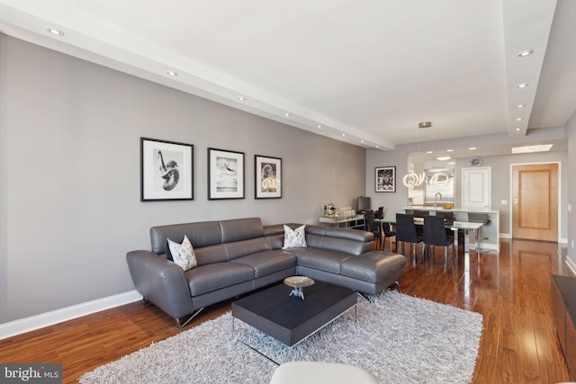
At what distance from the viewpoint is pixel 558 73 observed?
10.2ft

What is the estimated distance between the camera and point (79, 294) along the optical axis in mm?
2947

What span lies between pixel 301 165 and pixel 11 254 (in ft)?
14.9

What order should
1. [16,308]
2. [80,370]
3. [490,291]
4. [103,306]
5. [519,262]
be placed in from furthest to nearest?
[519,262] > [490,291] > [103,306] > [16,308] > [80,370]

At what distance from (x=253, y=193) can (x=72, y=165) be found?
2.59m

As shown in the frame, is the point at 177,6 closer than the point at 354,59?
Yes

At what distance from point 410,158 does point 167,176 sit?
21.6 feet

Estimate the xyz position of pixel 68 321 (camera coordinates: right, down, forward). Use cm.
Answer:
(-226, 133, 282)

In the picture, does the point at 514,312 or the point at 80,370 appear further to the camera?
the point at 514,312

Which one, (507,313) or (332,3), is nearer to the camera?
(332,3)

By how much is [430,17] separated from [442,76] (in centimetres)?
129

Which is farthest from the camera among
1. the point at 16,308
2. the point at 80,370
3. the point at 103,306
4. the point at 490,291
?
the point at 490,291

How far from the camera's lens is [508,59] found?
8.45 feet

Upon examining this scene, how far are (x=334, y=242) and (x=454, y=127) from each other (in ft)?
12.2

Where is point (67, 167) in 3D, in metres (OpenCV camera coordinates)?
(-2.30, -0.25, 2.86)

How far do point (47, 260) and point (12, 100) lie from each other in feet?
5.12

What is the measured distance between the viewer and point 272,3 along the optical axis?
2072mm

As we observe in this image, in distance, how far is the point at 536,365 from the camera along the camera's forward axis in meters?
2.11

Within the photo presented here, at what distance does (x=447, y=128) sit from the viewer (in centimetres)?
574

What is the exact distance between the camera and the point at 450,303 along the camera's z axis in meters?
3.26

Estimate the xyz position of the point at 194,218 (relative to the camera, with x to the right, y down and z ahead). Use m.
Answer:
(-1.35, 0.39, 3.99)

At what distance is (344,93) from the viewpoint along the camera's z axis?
3906 mm

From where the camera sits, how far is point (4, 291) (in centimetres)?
252
